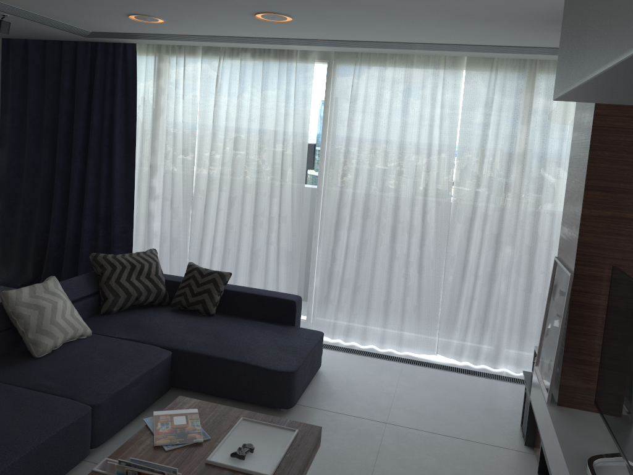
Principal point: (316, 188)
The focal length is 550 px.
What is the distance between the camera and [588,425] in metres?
2.66

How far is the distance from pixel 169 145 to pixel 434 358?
3132 millimetres

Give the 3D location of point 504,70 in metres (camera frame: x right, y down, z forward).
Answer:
(1.51, -0.96, 4.41)

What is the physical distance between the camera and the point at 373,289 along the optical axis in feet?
15.7

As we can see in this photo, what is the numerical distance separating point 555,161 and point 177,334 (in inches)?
125

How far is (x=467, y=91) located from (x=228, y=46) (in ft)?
6.96

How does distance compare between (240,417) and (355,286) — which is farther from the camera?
(355,286)

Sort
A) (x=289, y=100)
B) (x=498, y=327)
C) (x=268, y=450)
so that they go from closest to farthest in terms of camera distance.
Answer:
(x=268, y=450) < (x=498, y=327) < (x=289, y=100)

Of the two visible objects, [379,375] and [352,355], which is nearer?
[379,375]

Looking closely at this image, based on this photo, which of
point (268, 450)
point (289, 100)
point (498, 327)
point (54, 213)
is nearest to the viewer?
point (268, 450)

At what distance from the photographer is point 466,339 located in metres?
4.60

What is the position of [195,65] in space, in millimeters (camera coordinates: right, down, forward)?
(-1138, -1162, 5140)

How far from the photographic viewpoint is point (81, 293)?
13.4 ft

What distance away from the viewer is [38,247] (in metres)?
5.63

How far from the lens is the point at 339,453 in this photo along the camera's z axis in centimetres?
314

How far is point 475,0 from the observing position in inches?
110

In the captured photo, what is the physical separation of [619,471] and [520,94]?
9.33 ft

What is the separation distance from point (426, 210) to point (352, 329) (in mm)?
1258

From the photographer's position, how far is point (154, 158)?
5.29m

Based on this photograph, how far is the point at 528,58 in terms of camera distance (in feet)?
14.0

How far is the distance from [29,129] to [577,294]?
519cm

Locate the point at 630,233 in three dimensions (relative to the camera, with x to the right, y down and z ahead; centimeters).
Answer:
(156, 22, 272)

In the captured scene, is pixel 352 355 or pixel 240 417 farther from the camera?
pixel 352 355
